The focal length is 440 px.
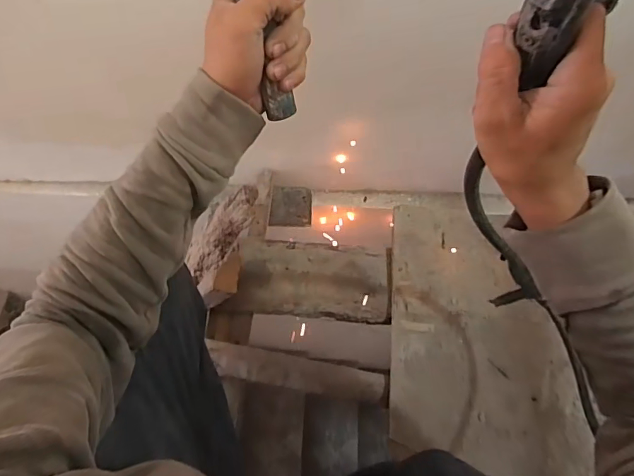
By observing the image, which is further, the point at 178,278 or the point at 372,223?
the point at 372,223

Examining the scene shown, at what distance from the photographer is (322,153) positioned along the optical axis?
2.988 ft

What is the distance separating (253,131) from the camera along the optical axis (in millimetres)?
380

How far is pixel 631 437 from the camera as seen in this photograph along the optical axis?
35.8 cm

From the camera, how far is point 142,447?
404 mm

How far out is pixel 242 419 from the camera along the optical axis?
2.332 meters

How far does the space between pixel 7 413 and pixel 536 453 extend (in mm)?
714

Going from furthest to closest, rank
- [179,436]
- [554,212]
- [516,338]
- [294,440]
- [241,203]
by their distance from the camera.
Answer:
[294,440] > [516,338] > [241,203] > [179,436] > [554,212]

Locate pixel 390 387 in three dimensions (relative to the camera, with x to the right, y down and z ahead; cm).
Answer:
(10.8, 23.0, 73.7)

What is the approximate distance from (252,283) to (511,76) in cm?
58.8

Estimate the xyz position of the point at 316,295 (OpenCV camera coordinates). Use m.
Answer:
(-0.005, 0.096, 0.788)

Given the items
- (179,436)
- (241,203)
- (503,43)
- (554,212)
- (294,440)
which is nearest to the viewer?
(503,43)

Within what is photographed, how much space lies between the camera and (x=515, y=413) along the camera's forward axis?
0.727 metres

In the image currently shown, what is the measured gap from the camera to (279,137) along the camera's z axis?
89.3cm

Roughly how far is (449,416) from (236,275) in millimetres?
379

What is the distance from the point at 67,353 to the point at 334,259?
57.0 cm

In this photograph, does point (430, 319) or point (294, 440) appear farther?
point (294, 440)

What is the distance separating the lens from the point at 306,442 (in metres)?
2.588

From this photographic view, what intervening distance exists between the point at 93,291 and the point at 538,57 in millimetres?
349

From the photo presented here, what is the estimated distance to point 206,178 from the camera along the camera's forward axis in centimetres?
35.9

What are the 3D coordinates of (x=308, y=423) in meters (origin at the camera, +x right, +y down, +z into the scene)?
(-0.064, 1.045, 2.652)

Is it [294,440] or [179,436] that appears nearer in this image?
[179,436]

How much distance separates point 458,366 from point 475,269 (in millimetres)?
165
